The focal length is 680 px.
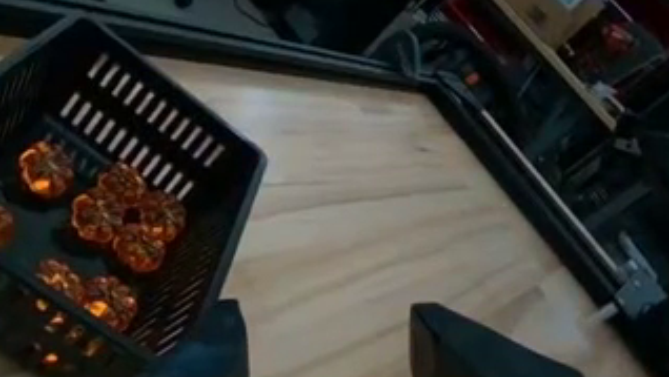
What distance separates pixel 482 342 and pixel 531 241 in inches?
26.20

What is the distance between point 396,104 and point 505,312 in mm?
264

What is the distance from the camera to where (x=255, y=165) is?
12.84 inches

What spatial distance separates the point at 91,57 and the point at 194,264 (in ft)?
0.376

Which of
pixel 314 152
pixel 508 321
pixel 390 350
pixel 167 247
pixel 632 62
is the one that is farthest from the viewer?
pixel 632 62

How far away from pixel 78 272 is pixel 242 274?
10.1 cm

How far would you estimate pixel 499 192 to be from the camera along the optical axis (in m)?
0.768

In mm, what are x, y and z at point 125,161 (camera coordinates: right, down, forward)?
(-103, -13, 330)

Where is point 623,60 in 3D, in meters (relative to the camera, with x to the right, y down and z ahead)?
(1.239, -0.549, 3.063)

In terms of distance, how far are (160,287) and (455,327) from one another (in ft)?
0.709

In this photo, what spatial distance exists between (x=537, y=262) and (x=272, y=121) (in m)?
0.345

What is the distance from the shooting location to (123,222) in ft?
1.000

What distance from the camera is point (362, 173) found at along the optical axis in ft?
1.797

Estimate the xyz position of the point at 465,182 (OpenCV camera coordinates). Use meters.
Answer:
(0.133, -0.006, 0.715)

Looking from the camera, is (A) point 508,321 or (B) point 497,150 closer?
(A) point 508,321

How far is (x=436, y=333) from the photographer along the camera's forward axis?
3.68 inches

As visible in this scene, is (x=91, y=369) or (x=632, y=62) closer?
(x=91, y=369)

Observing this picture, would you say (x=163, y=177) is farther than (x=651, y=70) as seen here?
No

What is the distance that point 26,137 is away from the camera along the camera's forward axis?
11.78 inches

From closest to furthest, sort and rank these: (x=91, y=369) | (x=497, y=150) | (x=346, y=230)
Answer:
(x=91, y=369), (x=346, y=230), (x=497, y=150)

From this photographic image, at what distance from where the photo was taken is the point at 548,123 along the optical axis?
311.6cm

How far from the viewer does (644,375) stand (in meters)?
0.691

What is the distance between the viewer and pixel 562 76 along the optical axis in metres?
2.811
